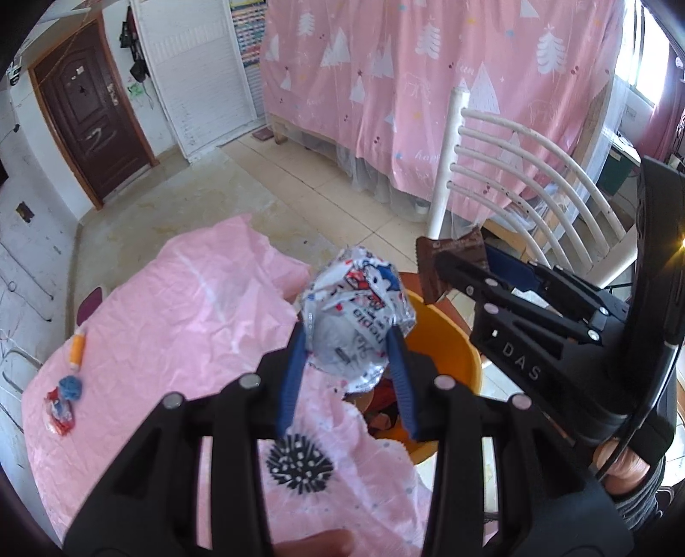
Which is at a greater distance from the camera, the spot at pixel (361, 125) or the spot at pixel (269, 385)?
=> spot at pixel (361, 125)
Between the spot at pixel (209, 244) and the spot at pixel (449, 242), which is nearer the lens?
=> spot at pixel (449, 242)
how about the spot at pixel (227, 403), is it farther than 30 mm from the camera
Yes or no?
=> yes
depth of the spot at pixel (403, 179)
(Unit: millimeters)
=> 1137
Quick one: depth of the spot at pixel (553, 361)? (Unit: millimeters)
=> 71
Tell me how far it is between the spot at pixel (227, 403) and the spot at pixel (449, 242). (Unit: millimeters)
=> 161
